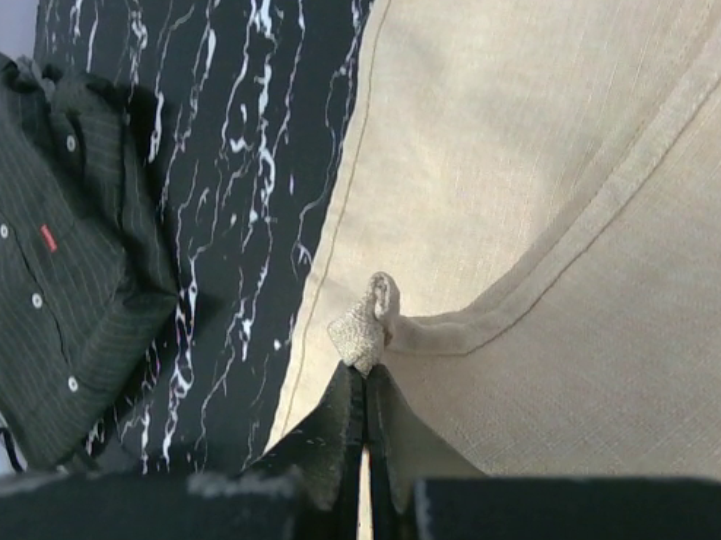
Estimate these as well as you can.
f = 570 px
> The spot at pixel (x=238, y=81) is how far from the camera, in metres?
0.377 m
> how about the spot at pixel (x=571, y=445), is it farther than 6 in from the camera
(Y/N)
Y
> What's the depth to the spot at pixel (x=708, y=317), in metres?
0.187 m
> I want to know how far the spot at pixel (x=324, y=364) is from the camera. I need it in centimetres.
31.1 cm
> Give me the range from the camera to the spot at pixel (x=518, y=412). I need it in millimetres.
227 mm
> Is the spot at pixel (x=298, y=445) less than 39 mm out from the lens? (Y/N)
N
